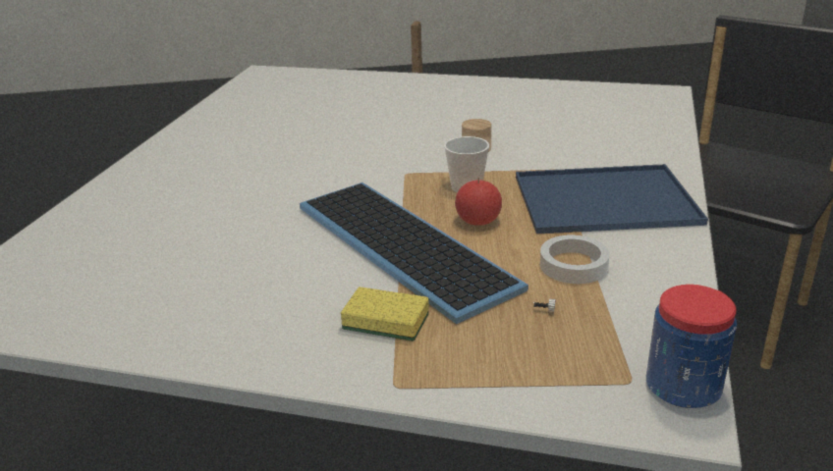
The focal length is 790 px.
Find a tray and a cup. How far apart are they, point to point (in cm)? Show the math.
Tray: at (607, 199), depth: about 136.2 cm
Cup: at (466, 162), depth: about 136.4 cm
Gap across the image: about 25.1 cm
Depth gap = 136.4 - 136.2 = 0.2 cm
Straight-line distance = sqrt(gap across the image^2 + depth gap^2) = sqrt(25.1^2 + 0.2^2) = 25.1 cm
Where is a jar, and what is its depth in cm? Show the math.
Position in the image: (691, 345)
Opposite edges: (678, 405), (702, 286)
Size in the image = sqrt((702 - 678)^2 + (405 - 286)^2) = 121 px
Physical size: about 13.9 cm
Distance from the camera = focal length * physical size / size in the image = 790 * 13.9 / 121 = 90.8 cm
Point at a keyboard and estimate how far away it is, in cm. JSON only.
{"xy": [415, 252], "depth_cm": 120.0}
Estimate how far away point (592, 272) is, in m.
1.136
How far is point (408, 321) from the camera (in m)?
1.027
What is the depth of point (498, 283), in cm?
111.9
